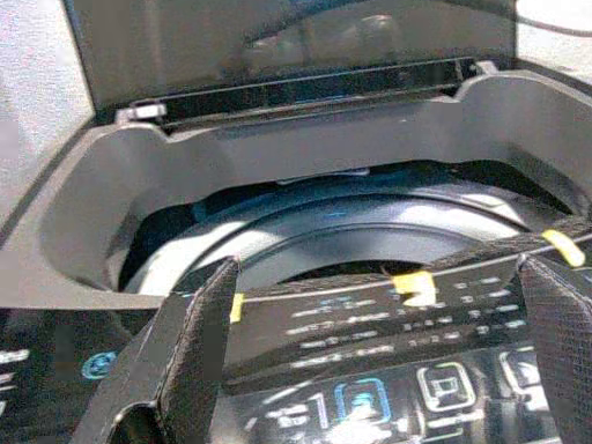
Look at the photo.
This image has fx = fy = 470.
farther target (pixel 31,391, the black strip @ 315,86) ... The black strip @ 315,86.
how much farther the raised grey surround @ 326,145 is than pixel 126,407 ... 40.0cm.
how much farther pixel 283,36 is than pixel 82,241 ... 12.3cm.
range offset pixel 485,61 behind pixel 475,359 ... 28.5cm.
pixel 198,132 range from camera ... 44.5cm.
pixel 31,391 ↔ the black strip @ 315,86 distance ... 35.2cm.
